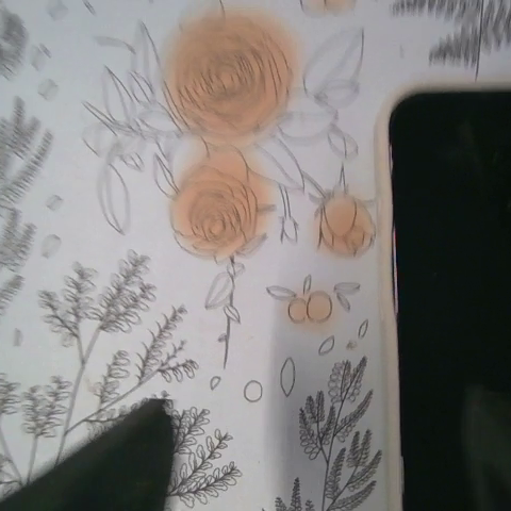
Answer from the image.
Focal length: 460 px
Would the NumPy slice img[:, img.shape[1] // 2:] include the part of the flowered cloth near <28, 213>?
No
To nudge the phone near <506, 287> with the gripper, which way should the gripper head, left or right, from the camera's view?
Right
If the arm reached for the image centre instead of the flowered cloth near <28, 213>, which way would it be off from the flowered cloth near <28, 213>, left or right?
Right
